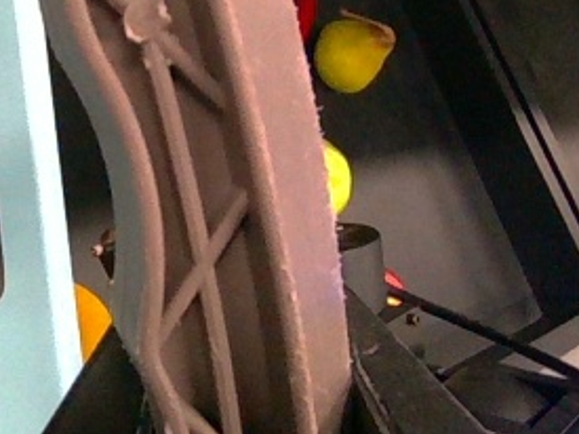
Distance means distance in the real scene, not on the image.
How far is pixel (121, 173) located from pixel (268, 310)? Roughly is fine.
2 centimetres
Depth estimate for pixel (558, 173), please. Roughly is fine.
96 centimetres
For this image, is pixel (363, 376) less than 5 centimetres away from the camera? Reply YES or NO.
NO
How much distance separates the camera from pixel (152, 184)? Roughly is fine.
7 centimetres
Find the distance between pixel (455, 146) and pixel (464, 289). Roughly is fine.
17 centimetres
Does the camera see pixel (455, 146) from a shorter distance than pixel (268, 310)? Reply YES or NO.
NO
